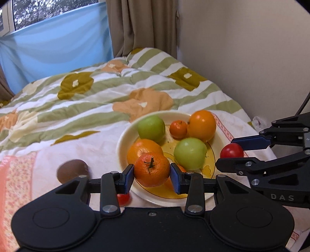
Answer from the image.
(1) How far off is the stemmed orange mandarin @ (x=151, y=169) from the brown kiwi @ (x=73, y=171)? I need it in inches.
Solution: Roughly 6.3 inches.
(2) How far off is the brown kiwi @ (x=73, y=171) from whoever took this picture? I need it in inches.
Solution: 8.4 inches, roughly.
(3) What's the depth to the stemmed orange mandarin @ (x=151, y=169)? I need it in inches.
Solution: I'd say 5.3 inches.
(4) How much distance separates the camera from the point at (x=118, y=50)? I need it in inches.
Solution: I'd say 42.6 inches.
